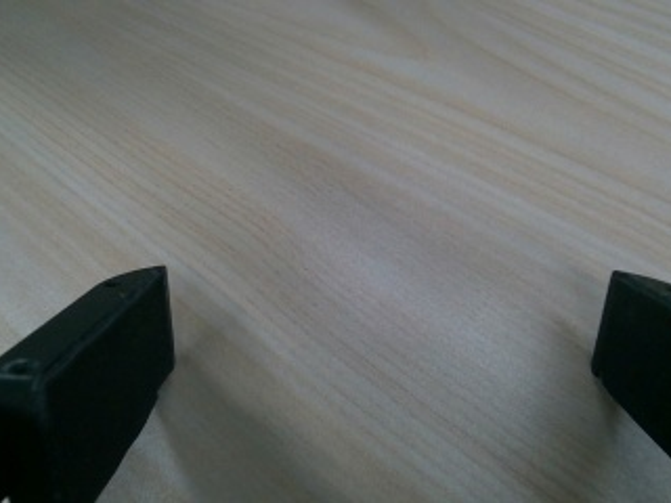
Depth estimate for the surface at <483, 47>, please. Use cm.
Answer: ~14.6 cm
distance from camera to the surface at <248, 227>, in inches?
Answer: ~4.6 in
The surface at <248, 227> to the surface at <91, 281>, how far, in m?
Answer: ~0.039 m
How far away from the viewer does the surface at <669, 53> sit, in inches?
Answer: ~5.7 in
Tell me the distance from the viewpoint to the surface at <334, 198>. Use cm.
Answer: ~12.0 cm
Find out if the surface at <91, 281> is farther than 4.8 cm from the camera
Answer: Yes
